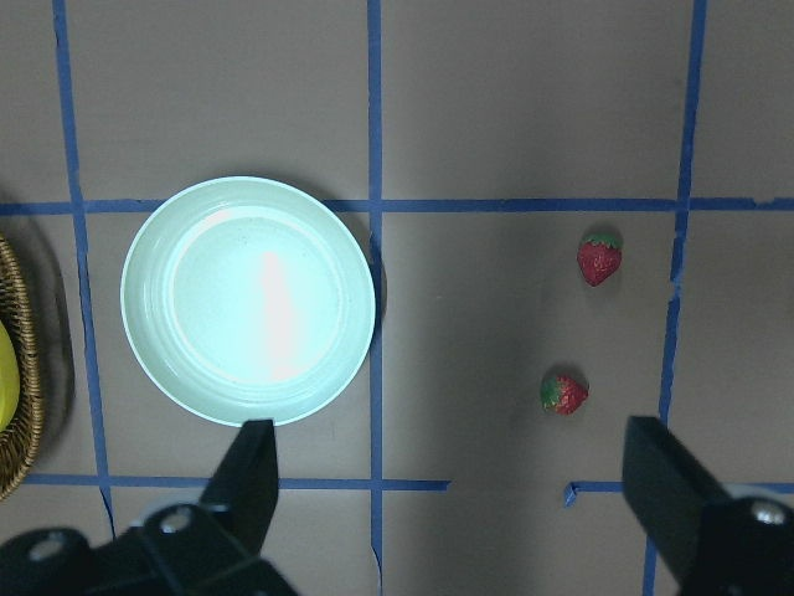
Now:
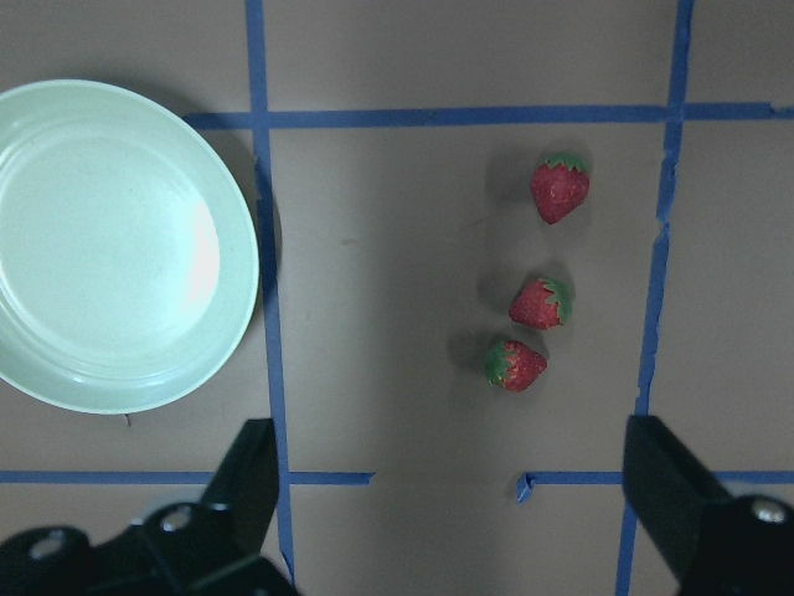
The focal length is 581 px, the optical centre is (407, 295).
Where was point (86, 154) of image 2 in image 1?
[246, 230]
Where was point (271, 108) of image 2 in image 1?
[384, 197]
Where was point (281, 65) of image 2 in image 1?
[394, 168]
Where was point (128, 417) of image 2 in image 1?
hidden
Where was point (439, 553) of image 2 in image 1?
[500, 550]
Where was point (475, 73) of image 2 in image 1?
[536, 175]
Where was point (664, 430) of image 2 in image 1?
on the gripper
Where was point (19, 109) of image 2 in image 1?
[203, 198]
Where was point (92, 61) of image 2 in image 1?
[255, 163]
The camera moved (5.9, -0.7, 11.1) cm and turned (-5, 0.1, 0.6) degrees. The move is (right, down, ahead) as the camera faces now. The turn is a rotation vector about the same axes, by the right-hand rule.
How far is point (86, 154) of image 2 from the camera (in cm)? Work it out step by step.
Match in image 1: (246, 230)
Lens distortion: small
With the camera's turn undone = (246, 230) rotated by (5, -0.1, -0.6) degrees = (242, 180)
Disparity in x = 242 − 86 = 156 px
Pixels from centre = 242 − 407 = -165 px
Depth = (focal length × move right − pixels from centre × move ahead) / disparity = (581 × 5.9 − (-165) × 11.1) / 156 = (3427.9 − (-1831.5)) / 156 = 5259.4 / 156 = 33.7 cm
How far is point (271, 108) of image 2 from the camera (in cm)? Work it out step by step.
Match in image 1: (384, 197)
Lens distortion: small
With the camera's turn undone = (384, 197) rotated by (5, -0.1, -0.6) degrees = (381, 144)
Disparity in x = 381 − 271 = 110 px
Pixels from centre = 381 − 407 = -26 px
Depth = (focal length × move right − pixels from centre × move ahead) / disparity = (581 × 5.9 − (-26) × 11.1) / 110 = (3427.9 − (-288.6)) / 110 = 3716.5 / 110 = 33.8 cm
